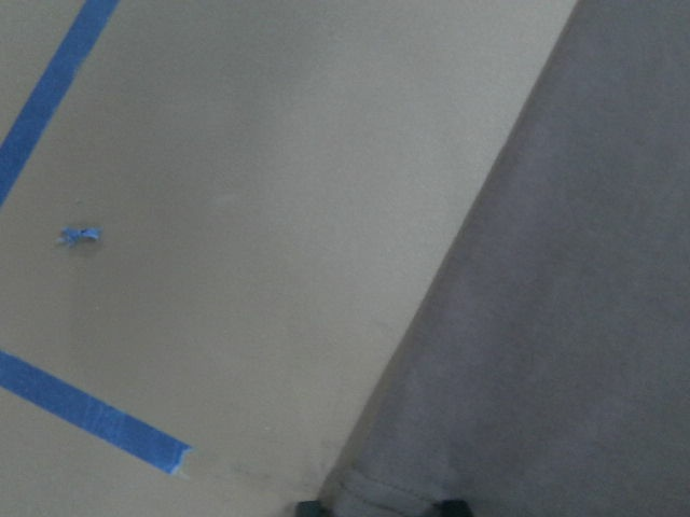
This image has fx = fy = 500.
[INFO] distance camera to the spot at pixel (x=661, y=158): 0.163m
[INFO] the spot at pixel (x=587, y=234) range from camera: 0.160m
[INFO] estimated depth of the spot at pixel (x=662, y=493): 0.149m
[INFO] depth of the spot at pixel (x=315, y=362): 0.157m
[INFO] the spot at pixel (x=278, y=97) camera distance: 0.165m
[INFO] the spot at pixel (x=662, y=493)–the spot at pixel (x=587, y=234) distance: 0.081m
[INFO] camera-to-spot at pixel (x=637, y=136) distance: 0.163m
